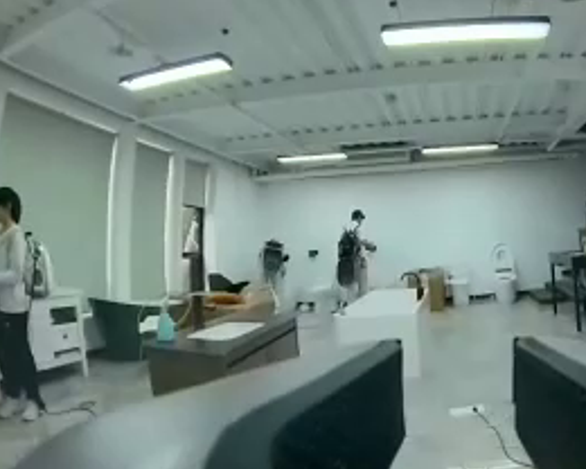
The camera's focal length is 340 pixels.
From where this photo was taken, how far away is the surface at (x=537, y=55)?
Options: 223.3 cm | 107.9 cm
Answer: 223.3 cm
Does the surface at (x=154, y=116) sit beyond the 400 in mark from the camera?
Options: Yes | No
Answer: No
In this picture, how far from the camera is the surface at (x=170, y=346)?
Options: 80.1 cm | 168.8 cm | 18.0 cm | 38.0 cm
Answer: 168.8 cm
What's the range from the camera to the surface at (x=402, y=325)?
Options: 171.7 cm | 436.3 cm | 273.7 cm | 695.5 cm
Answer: 273.7 cm
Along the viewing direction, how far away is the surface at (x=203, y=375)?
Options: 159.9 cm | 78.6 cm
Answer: 159.9 cm
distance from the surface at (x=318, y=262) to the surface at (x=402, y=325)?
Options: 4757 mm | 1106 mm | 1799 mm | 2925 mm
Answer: 2925 mm
